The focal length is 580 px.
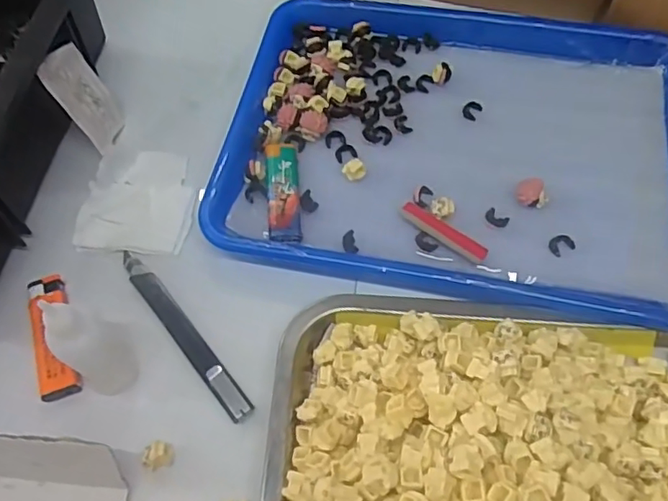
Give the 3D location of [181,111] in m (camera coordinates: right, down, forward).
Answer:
(-0.122, -0.111, 0.456)

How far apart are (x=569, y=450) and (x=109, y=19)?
1.570 feet

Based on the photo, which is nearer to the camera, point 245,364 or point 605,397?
point 605,397

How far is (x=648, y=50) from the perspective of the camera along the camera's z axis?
1.503ft

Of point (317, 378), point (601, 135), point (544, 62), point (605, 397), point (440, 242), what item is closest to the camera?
point (605, 397)

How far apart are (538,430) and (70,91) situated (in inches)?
14.88

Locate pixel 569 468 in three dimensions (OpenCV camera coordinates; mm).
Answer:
(110, 102, 276)

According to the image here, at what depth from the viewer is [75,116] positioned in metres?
0.41

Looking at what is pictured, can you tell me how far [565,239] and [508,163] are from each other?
0.07 m

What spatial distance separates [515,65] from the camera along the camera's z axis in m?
0.47

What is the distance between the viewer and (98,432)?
354 mm

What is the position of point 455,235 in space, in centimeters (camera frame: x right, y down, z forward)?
(8.0, -1.0, 38.6)

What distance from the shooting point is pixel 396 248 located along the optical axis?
1.281ft

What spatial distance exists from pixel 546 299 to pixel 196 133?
28.1 cm

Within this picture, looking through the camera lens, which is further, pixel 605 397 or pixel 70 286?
pixel 70 286

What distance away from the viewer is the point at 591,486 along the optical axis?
0.27 metres

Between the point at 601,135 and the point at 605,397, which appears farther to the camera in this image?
the point at 601,135

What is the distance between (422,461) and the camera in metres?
0.28

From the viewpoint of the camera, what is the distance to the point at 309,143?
43.2 cm

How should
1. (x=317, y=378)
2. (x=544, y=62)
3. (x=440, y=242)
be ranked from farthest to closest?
1. (x=544, y=62)
2. (x=440, y=242)
3. (x=317, y=378)

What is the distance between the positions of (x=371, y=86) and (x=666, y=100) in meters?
0.22

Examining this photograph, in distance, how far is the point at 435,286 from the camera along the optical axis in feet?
1.17

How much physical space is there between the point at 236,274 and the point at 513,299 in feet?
0.59
